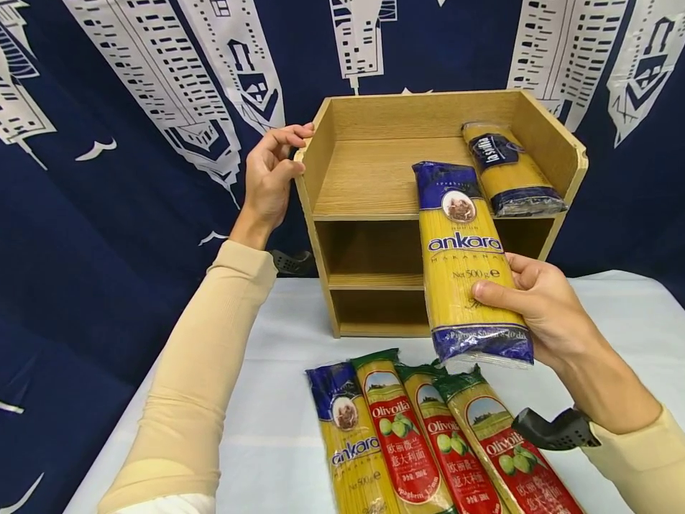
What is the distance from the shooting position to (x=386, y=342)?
0.621m

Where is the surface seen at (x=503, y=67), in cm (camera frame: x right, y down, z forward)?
(24.6, -32.3, 50.7)

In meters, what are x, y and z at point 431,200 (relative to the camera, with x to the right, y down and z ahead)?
(0.104, -0.074, 0.395)

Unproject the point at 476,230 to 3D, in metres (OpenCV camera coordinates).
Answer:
(0.143, -0.032, 0.354)

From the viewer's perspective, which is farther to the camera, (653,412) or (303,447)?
(303,447)

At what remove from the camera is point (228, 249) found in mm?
392

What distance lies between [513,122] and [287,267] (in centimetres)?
44.4

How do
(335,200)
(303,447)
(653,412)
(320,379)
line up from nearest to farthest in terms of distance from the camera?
(653,412) < (335,200) < (303,447) < (320,379)

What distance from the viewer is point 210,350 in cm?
35.0

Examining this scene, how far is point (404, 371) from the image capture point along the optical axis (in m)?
0.562

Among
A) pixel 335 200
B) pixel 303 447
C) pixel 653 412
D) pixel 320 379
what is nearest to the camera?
pixel 653 412

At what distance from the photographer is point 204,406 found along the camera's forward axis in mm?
327

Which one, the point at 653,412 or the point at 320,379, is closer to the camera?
the point at 653,412

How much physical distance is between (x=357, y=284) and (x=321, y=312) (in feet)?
0.641

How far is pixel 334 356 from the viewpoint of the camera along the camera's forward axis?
0.608 meters

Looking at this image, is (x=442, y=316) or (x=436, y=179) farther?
(x=436, y=179)

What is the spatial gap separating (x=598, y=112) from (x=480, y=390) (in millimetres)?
502

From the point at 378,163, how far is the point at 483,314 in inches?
13.07

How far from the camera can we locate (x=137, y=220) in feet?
2.083

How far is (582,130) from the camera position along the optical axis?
0.523 meters

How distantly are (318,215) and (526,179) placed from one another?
261 mm

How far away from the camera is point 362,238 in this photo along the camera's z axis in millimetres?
611

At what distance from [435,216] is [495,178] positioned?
11.6cm
